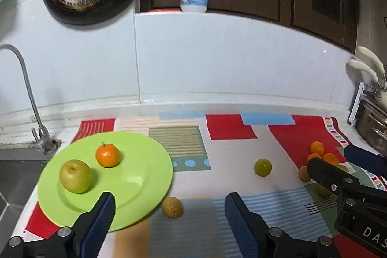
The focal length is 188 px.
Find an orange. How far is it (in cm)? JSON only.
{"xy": [108, 155], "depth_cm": 28.7}
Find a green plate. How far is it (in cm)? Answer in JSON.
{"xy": [141, 180], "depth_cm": 27.8}
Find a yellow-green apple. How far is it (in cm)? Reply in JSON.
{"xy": [75, 172], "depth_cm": 23.3}
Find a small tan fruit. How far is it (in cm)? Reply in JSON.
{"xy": [172, 207], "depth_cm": 22.1}
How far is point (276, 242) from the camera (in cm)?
6.4
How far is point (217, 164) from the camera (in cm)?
31.4
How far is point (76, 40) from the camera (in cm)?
33.0
